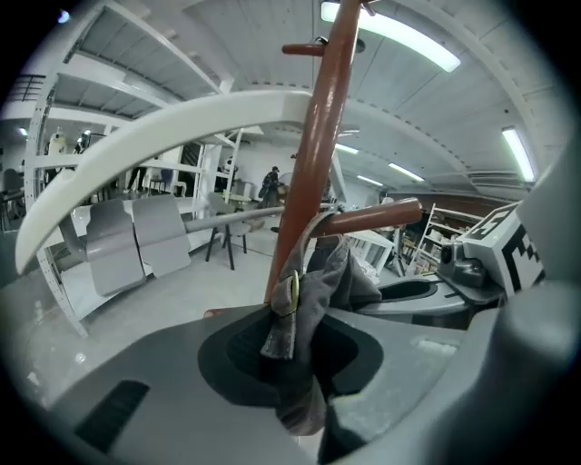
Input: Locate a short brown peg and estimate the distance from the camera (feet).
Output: (374, 218), 0.3 feet
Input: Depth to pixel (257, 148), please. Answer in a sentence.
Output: The camera sees pixel (257, 148) at a depth of 15.2 feet.
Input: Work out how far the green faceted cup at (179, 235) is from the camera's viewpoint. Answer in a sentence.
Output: I can't spot any green faceted cup.
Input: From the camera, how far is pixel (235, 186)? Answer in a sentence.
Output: The camera is separated from pixel (235, 186) by 16.6 feet.
